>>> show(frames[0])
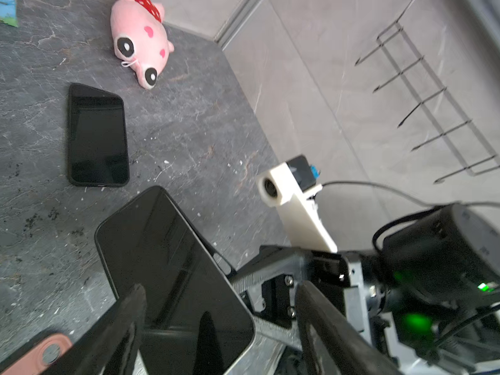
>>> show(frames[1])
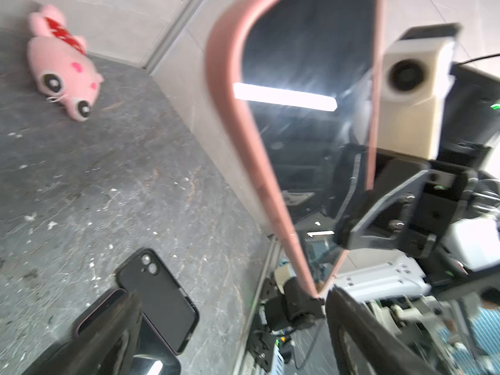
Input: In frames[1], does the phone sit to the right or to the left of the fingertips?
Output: left
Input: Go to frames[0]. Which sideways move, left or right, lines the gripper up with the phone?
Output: left
